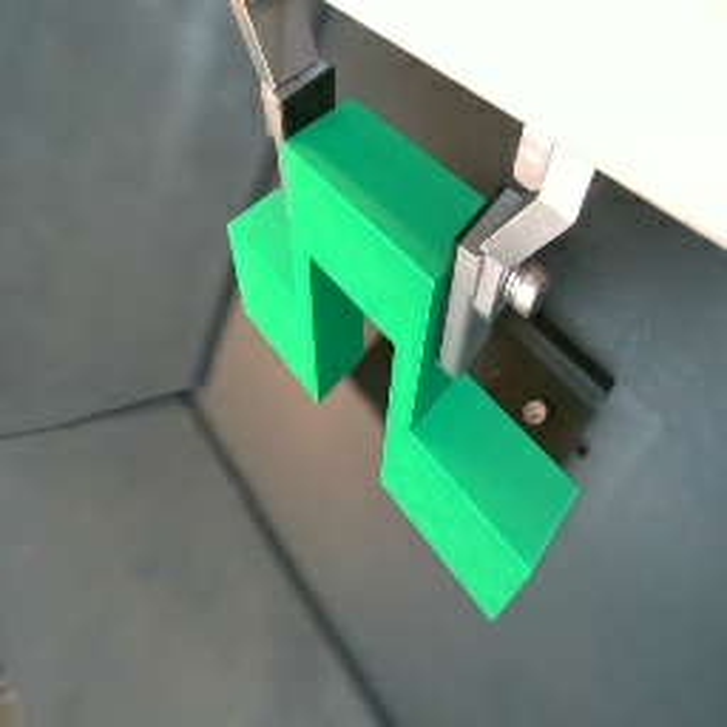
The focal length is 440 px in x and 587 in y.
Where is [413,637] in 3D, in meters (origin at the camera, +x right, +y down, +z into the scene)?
(0.039, 0.140, 0.299)

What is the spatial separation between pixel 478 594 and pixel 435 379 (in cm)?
6.2

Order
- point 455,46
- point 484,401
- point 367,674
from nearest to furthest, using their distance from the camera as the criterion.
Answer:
point 455,46, point 484,401, point 367,674

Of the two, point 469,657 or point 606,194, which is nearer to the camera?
point 606,194

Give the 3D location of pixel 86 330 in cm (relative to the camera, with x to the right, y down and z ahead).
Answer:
(-23.9, -2.1, 39.0)

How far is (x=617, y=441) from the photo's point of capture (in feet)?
0.740

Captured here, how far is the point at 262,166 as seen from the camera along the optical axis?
0.351m

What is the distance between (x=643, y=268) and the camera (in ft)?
0.709

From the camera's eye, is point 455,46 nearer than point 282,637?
Yes

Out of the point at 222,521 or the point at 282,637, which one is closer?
the point at 282,637

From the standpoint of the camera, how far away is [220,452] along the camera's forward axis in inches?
16.21

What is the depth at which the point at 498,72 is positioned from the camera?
0.067 metres

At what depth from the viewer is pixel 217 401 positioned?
0.409m

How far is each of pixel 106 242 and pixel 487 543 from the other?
355mm

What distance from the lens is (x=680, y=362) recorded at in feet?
0.686

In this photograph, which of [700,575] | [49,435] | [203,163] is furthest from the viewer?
[49,435]

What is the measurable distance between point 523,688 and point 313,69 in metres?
0.268

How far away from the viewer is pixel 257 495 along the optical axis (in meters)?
0.383

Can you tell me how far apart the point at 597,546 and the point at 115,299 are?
38.6cm

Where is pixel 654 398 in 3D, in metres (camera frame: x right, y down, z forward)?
(0.147, 0.013, 0.215)

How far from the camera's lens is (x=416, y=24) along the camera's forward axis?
7.7cm

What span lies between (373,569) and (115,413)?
280 mm

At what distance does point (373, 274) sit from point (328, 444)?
222 mm
